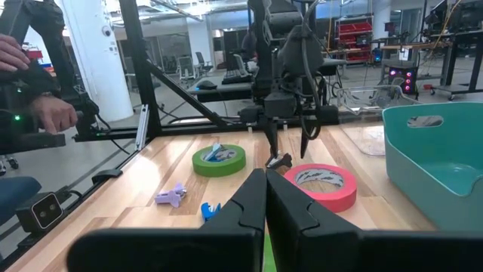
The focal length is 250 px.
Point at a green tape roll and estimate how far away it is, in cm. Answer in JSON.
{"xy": [212, 169], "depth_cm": 50.5}
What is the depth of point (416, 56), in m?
3.566
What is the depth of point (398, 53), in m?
3.836
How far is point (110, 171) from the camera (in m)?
0.552
